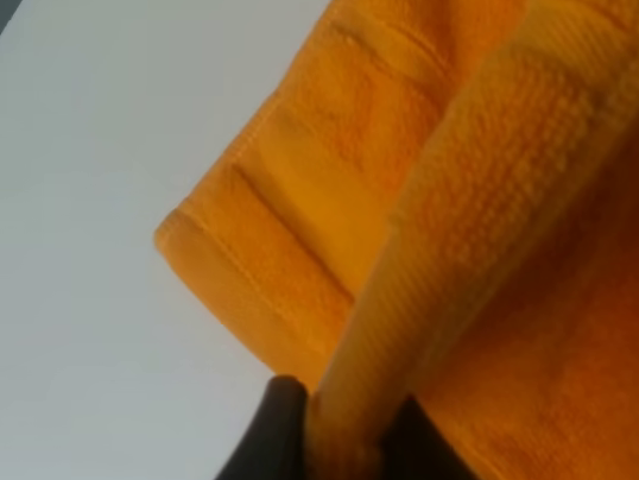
- How far back from the lens is the spot at (83, 439)?
- roughly 25.0 centimeters
- Work out how far the spot at (23, 307) is from the camera's viewpoint.
- roughly 26.9 centimeters
- how far is it the spot at (23, 307) to the spot at (83, 439)
- roughly 5.6 centimeters
- Quick check: how far is the spot at (59, 150) from the spot at (33, 168)?
- roughly 1.4 centimeters
